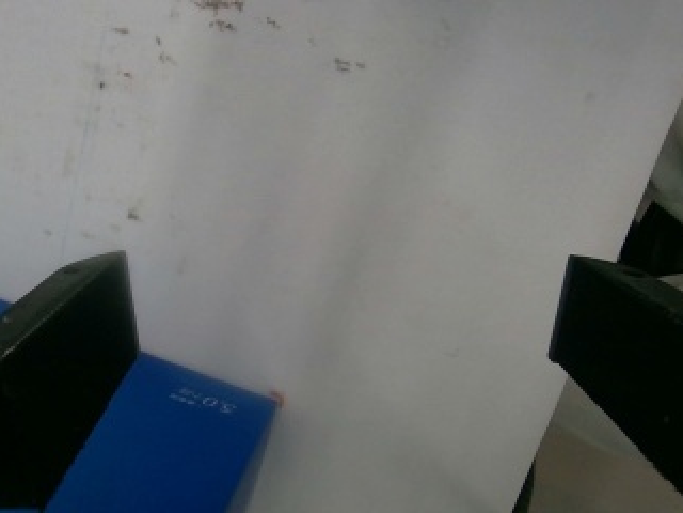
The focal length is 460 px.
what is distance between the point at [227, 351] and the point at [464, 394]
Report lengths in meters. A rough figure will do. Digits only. 0.13
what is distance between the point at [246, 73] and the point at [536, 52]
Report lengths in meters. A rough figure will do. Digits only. 0.15
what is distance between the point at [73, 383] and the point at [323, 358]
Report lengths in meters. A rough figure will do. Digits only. 0.20
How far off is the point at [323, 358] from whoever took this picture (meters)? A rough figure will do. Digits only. 0.26
